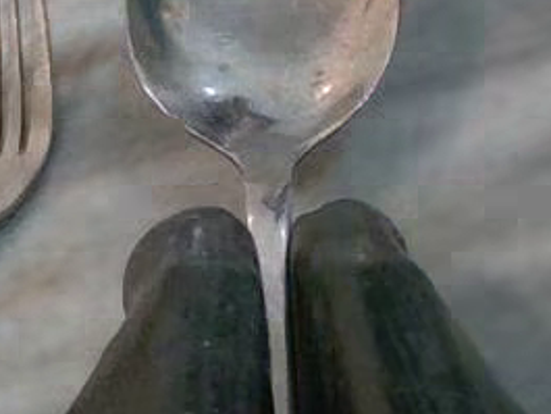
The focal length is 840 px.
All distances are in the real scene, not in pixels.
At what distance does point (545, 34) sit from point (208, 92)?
0.164ft

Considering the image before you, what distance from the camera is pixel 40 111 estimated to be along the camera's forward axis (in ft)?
0.516

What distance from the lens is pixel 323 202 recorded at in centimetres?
12.4

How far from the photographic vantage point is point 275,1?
0.122m

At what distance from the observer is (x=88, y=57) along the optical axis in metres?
0.164

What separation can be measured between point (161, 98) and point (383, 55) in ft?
0.113

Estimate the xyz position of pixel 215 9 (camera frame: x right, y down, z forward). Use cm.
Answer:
(-0.9, -2.8, 12.2)

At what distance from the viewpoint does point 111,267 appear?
125 mm

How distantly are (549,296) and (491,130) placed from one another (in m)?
0.028

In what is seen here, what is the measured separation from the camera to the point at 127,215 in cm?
13.1

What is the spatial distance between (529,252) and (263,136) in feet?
0.136

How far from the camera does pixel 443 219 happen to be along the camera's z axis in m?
0.112

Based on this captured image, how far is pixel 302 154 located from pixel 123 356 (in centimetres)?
5.9

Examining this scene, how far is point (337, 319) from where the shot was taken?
8.1cm

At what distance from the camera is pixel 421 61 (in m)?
0.131

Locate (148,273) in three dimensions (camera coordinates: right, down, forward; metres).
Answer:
(-0.013, 0.007, 0.088)

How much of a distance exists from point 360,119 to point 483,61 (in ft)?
0.065

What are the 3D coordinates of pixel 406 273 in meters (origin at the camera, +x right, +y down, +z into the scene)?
(0.014, 0.007, 0.091)
